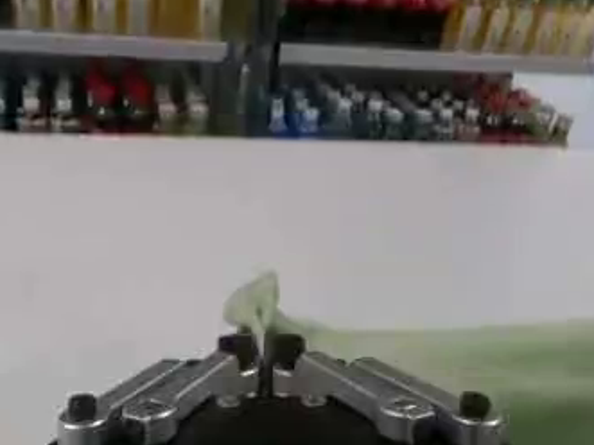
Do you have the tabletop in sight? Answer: Yep.
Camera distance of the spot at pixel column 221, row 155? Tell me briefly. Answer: Estimated at 540 mm.
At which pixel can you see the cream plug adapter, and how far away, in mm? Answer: I can't spot any cream plug adapter.
